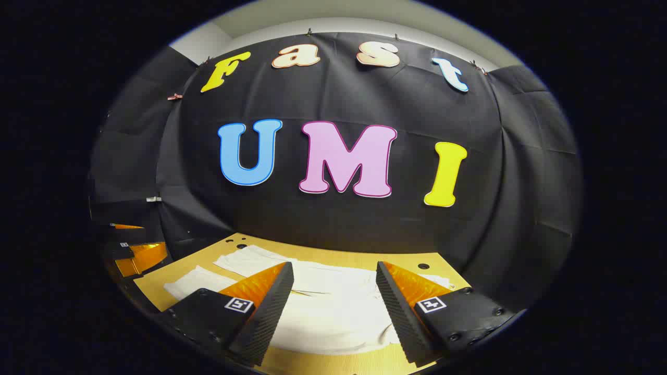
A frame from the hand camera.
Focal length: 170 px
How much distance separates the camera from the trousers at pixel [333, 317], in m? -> About 0.296 metres.
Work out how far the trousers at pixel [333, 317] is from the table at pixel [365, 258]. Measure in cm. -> About 39.5 centimetres.
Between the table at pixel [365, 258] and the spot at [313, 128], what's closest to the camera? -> The spot at [313, 128].
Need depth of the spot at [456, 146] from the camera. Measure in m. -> About 0.544 metres.
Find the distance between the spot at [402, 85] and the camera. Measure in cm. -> About 49.3 centimetres.
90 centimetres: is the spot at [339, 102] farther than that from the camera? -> Nope.
